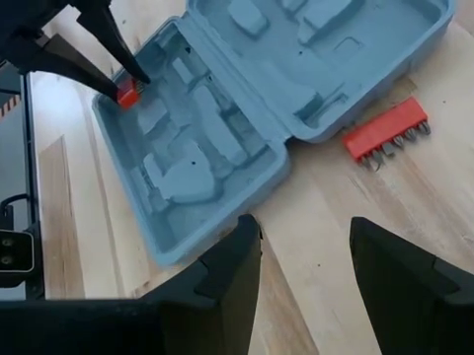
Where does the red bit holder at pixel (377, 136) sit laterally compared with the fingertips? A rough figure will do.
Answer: I'd say 5 centimetres to the right.
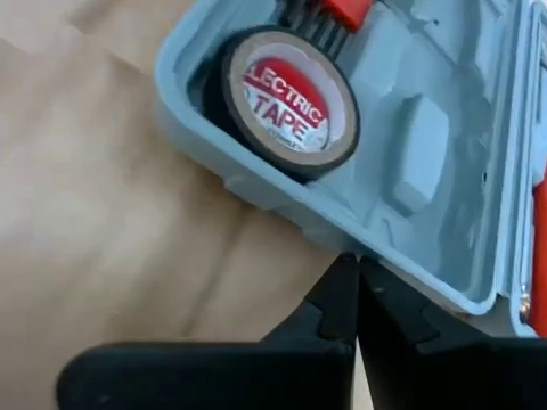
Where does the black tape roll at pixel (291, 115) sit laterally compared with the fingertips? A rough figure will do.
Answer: I'd say 2 centimetres to the left.
